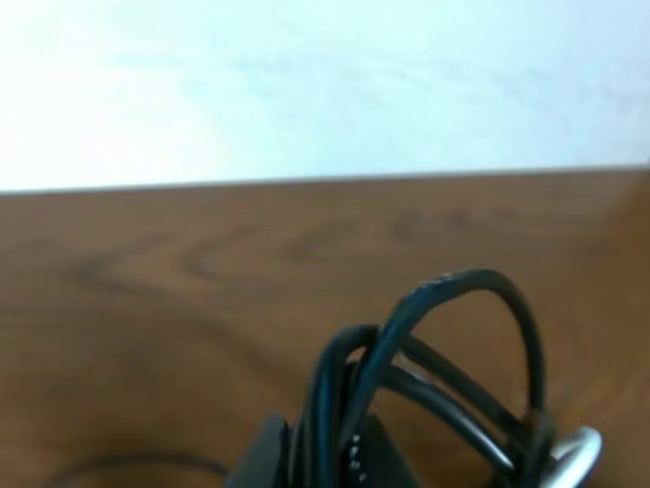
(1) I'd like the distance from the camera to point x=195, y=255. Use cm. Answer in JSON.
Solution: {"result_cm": 51.3}
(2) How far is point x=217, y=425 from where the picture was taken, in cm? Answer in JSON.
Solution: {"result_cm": 40.8}
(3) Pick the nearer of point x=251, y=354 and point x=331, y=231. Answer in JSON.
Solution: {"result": "point x=251, y=354"}
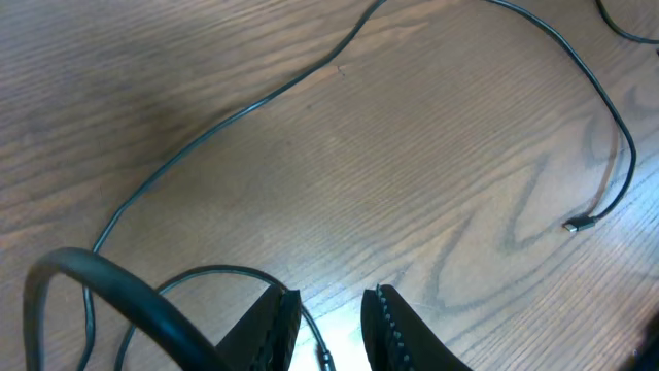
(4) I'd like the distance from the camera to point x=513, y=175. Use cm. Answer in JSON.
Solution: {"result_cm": 32.8}
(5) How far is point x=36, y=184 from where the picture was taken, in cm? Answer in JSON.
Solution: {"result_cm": 24.2}
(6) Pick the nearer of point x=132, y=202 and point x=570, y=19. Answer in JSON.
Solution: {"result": "point x=132, y=202"}
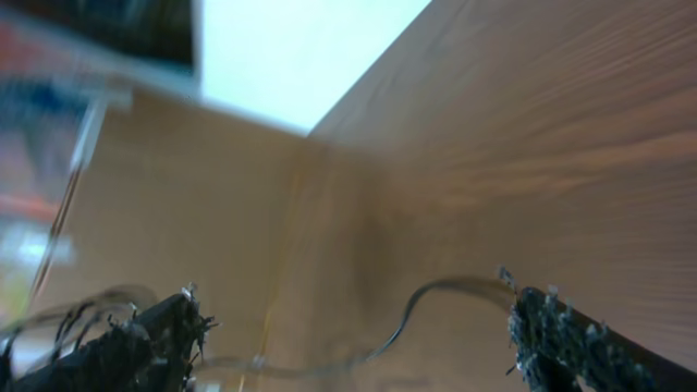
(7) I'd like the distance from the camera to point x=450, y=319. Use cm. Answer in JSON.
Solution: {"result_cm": 34.6}
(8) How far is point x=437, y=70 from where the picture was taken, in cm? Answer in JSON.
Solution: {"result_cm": 47.9}
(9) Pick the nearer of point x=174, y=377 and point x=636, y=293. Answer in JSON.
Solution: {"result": "point x=174, y=377"}
